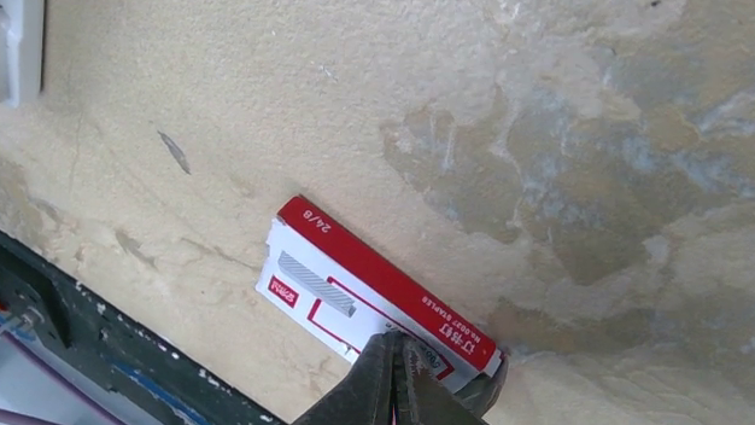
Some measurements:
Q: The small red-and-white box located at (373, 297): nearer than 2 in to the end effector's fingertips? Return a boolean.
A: True
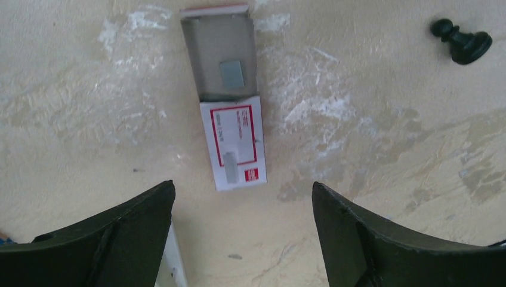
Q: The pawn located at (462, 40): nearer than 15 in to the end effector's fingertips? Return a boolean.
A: True
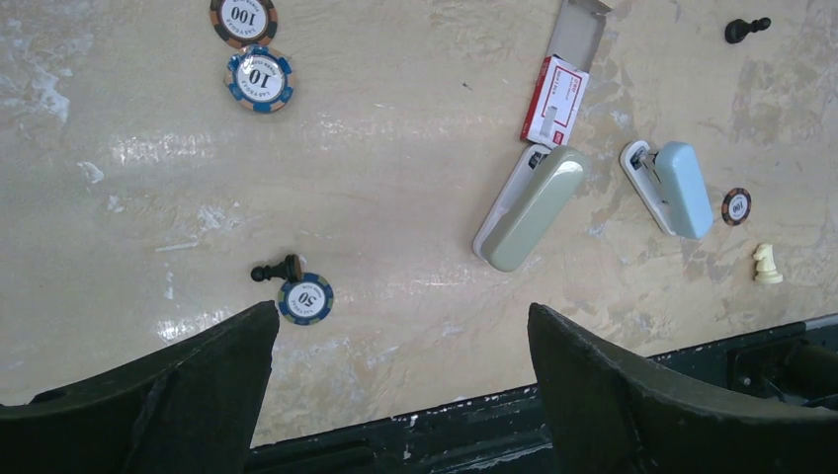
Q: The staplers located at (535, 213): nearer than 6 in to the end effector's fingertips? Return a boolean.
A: False
